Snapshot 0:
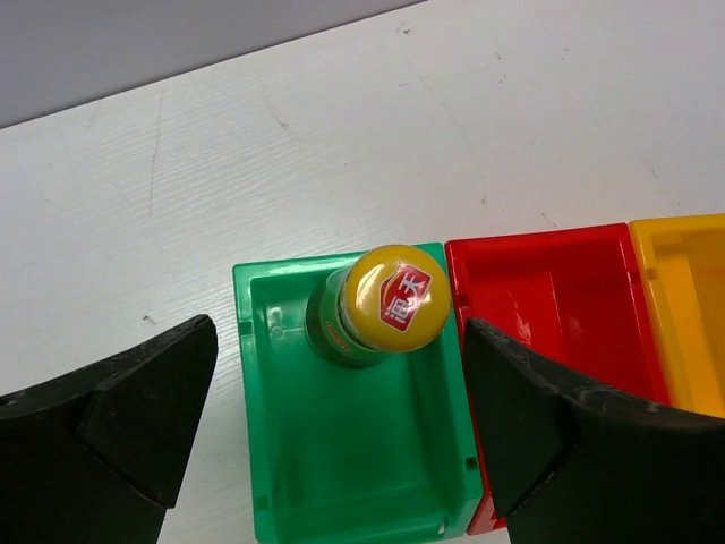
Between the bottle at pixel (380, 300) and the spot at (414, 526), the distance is 193 mm.
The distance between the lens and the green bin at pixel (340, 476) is 300 mm.
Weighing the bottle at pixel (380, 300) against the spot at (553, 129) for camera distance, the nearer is the bottle at pixel (380, 300).
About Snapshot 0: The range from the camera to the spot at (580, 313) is 316 mm.
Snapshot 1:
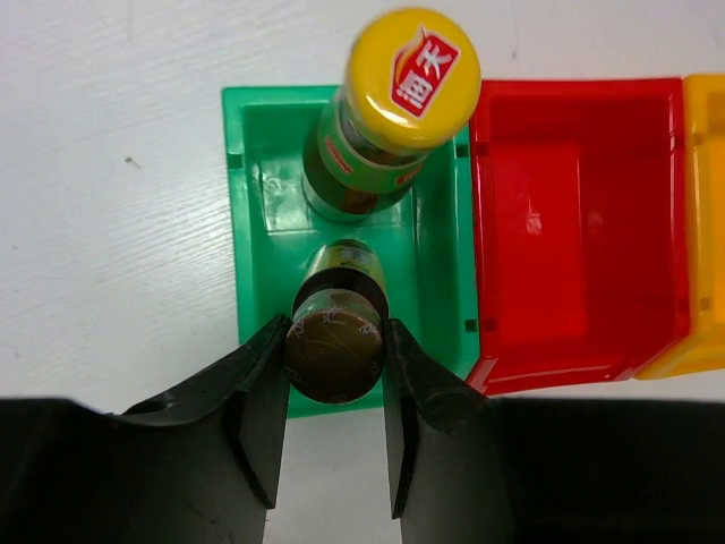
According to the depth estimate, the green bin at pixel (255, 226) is 221 mm from the camera.
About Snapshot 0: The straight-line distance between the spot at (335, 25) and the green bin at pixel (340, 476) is 350 mm.
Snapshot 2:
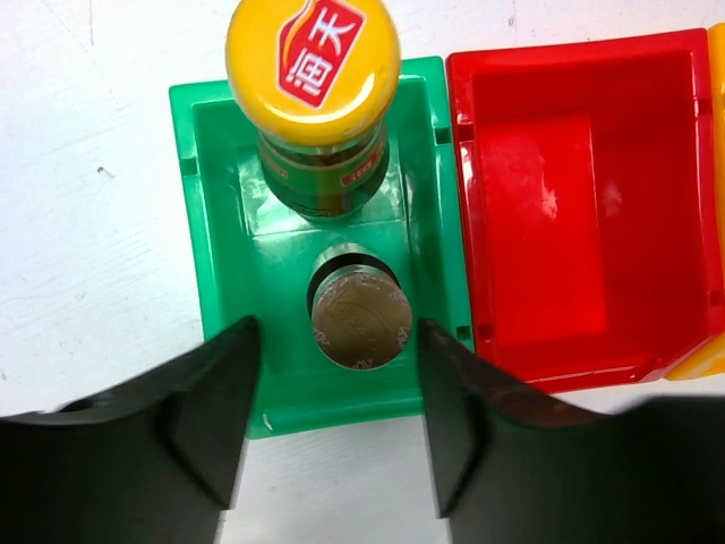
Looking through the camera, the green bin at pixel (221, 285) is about 198 mm away.
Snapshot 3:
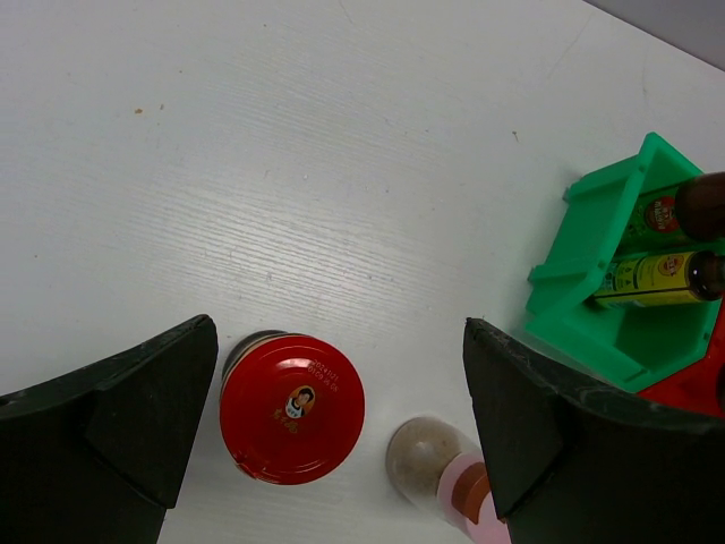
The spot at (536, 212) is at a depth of 407 mm.
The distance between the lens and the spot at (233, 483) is 312 mm.
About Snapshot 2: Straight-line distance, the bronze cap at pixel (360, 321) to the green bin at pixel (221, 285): 97 mm.
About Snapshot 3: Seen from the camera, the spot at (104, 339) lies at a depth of 299 mm.
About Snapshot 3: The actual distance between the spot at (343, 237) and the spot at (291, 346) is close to 167 mm.
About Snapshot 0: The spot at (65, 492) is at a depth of 74 mm.
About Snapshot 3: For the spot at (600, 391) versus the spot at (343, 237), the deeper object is the spot at (343, 237).
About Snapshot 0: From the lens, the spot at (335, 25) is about 366 mm away.
